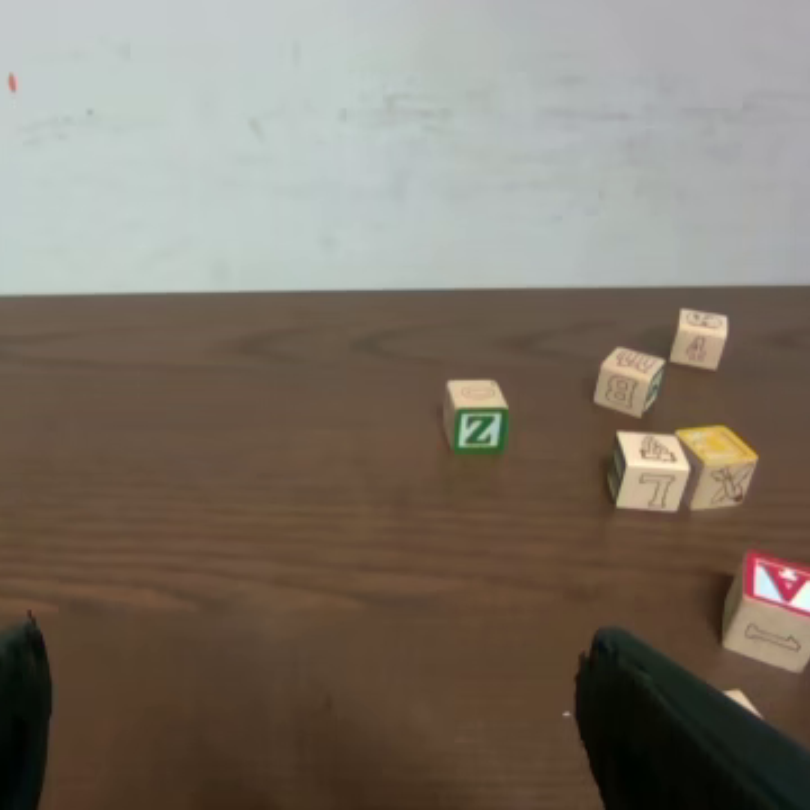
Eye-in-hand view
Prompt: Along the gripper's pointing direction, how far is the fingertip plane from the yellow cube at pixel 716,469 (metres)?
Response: That'd be 0.237 m.

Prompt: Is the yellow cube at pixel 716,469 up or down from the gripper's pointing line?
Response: Move down.

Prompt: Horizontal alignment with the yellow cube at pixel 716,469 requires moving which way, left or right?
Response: Right, I think.

